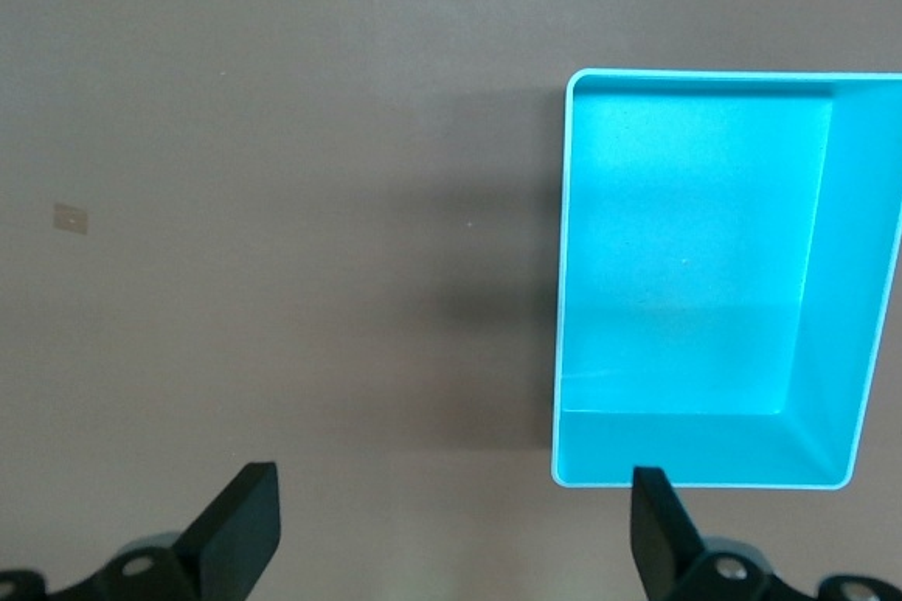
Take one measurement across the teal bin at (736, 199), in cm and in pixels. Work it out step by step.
Actual size ≈ 25.2 cm
Edges: (559, 273), (889, 285)
Size in the image = sqrt((889 - 559)^2 + (285 - 273)^2) = 330 px
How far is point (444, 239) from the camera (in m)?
0.529
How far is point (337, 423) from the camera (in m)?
0.581
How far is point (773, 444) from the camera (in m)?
0.530
